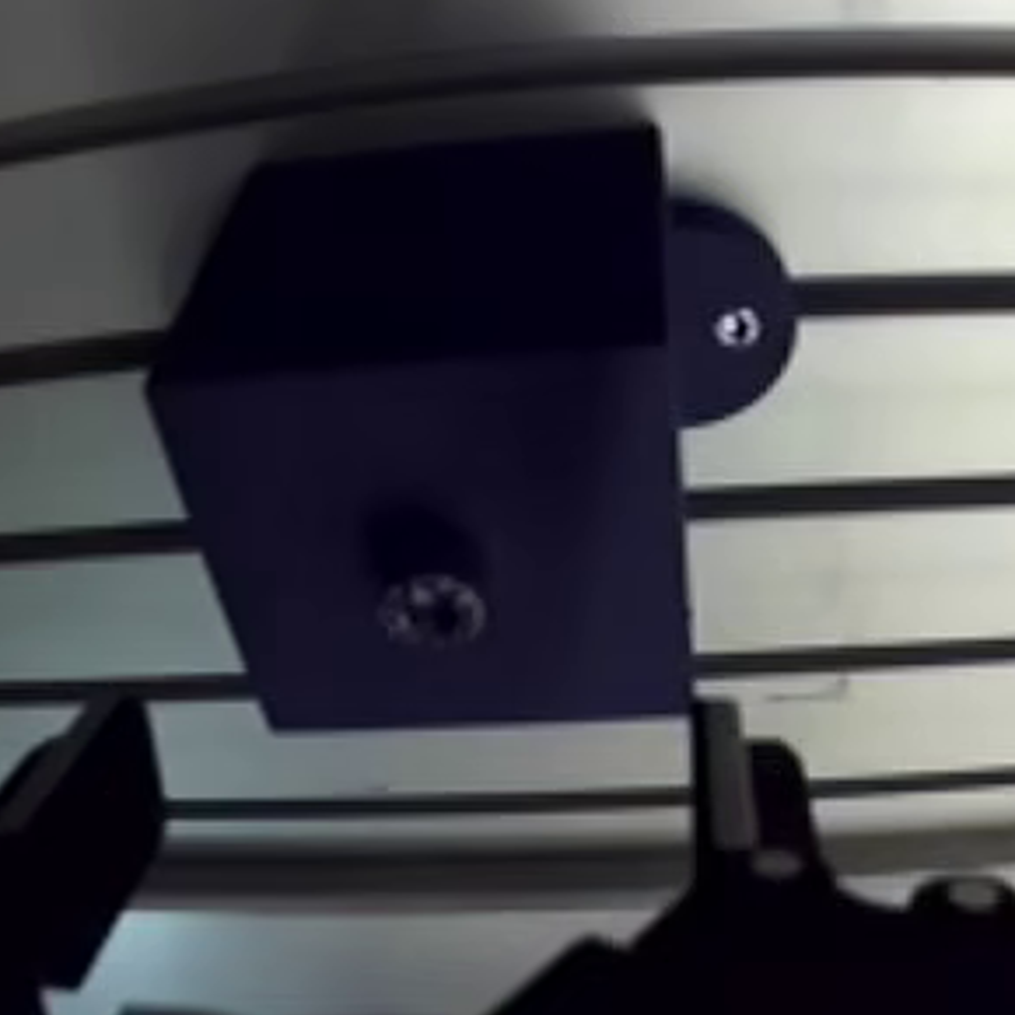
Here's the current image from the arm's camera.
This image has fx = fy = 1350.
Question: What's the actual width across the dark block located at 411,390? [m] No need to be exact. Answer in a sentence.
Answer: It's about 0.07 m across.

Question: How far does the camera sit from the dark block located at 411,390? [m] No need to be exact. Tell me briefly.
Answer: About 0.18 m from the camera.

